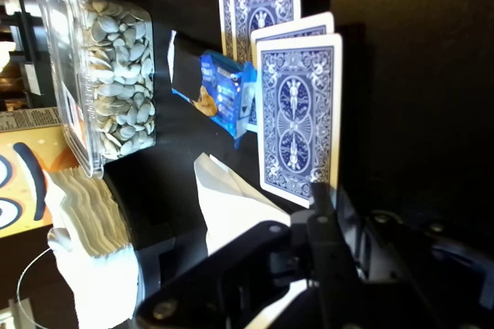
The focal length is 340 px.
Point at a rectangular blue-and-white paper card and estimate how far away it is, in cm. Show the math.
Position in the image: (293, 124)
Edge pixels: (298, 203), (299, 37)
Size in the image = √((299 - 298)² + (203 - 37)²) = 166 px
Real size ≈ 9.4 cm
Distance = focal length · real size / size in the image = 340 · 9.4 / 166 = 19.3 cm
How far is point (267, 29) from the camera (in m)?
0.192
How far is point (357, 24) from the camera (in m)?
0.159
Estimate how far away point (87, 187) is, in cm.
46.6
